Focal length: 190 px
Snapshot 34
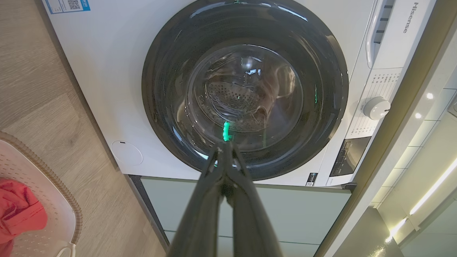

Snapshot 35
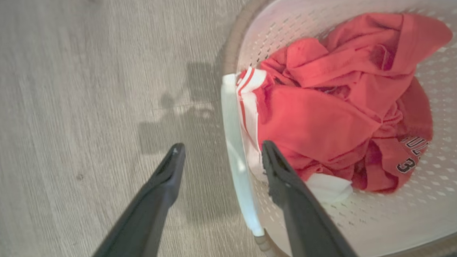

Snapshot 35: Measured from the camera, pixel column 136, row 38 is 26.8 centimetres away.
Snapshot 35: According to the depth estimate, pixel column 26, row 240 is 29.1 centimetres from the camera.
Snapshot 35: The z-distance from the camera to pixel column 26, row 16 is 26.4 centimetres.
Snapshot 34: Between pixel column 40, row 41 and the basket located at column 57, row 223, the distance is 42.3 centimetres.
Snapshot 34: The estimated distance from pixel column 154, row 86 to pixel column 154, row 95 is 2.4 centimetres.
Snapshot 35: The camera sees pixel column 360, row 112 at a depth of 21.0 centimetres.
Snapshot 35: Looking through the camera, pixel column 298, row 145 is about 22.3 centimetres away.
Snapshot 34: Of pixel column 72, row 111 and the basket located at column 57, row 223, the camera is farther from pixel column 72, row 111.
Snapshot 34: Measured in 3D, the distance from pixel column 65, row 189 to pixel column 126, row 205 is 51.5 centimetres.
